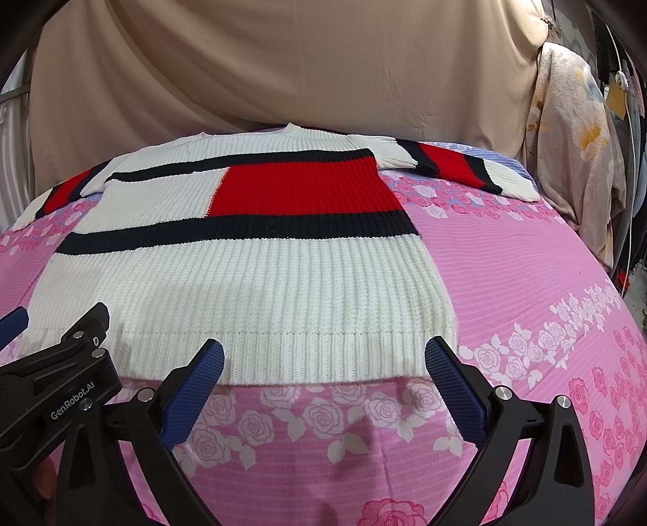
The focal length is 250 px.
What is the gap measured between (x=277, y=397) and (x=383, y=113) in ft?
2.048

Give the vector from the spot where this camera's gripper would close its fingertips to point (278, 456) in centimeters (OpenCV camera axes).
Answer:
(-2.9, 7.3, -1.3)

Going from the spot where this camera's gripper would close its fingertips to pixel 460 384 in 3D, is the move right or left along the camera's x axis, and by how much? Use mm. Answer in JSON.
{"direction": "right", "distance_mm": 50}

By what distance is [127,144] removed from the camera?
0.478 meters

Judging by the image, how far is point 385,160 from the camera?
451mm

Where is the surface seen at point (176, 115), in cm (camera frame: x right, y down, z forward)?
(-38.6, -39.9, 47.0)

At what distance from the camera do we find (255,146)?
1.516 ft

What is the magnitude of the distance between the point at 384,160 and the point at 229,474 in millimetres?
514

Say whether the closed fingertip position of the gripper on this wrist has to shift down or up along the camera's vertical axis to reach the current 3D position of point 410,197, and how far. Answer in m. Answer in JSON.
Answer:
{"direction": "up", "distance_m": 0.146}

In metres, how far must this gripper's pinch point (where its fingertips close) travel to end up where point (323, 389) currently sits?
0.045

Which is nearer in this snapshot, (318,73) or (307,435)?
(307,435)

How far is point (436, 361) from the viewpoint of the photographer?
0.104 meters

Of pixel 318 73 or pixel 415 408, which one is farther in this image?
pixel 318 73

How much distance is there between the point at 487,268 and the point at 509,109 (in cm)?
63.6

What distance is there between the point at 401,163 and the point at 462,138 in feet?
0.948

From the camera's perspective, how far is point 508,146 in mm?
556

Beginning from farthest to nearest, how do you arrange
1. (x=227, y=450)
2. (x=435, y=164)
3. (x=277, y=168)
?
1. (x=435, y=164)
2. (x=277, y=168)
3. (x=227, y=450)

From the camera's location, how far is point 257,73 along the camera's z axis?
41.5 cm

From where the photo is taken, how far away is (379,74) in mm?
442

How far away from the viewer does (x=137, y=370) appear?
131mm

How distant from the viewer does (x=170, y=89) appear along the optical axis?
412 mm

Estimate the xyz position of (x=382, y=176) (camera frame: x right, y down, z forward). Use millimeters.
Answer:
(98, -161, 400)

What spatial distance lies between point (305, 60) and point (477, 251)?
20.17 inches

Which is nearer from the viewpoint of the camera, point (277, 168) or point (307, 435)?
point (307, 435)

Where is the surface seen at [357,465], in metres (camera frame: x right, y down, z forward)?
(0.019, 0.114, 0.114)

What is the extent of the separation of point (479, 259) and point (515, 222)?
0.656ft

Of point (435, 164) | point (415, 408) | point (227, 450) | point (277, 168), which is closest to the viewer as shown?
point (227, 450)
